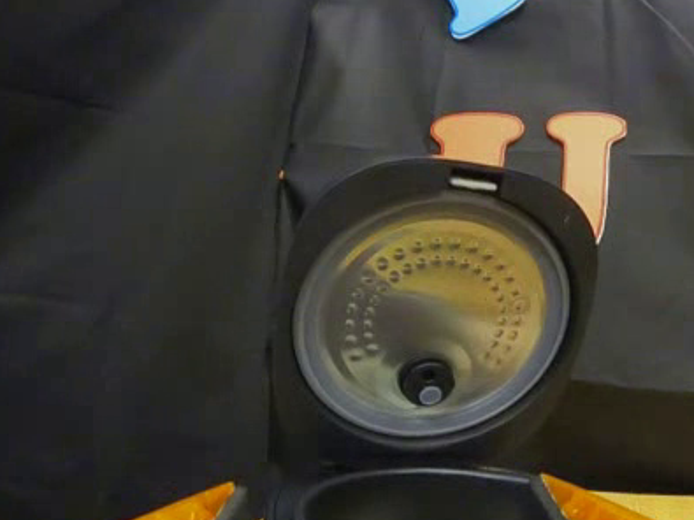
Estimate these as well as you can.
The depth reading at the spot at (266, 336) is 96.1 centimetres.
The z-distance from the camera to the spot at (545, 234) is 33.3 centimetres.
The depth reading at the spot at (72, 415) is 77.2 centimetres.
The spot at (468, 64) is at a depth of 90.3 centimetres.
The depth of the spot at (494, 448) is 38.9 centimetres.
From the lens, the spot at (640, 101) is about 71.0 centimetres away.
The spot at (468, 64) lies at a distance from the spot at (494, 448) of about 76.2 centimetres.
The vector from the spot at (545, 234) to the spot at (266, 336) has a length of 70.3 centimetres.
